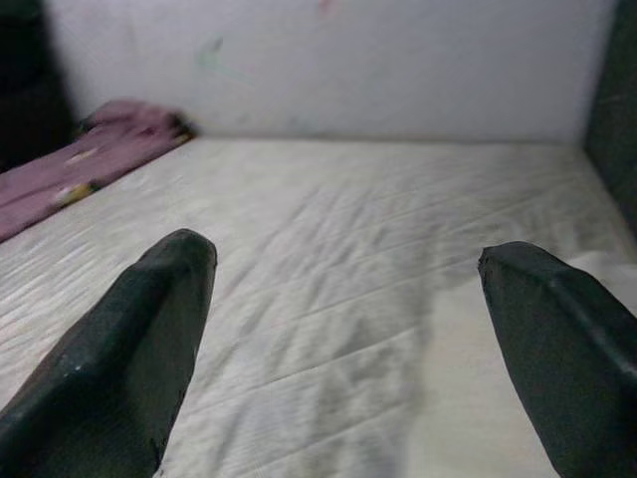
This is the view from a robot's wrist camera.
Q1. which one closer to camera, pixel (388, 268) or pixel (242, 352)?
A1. pixel (242, 352)

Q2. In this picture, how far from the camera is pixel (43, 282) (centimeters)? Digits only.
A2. 78

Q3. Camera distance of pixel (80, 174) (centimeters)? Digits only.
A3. 121

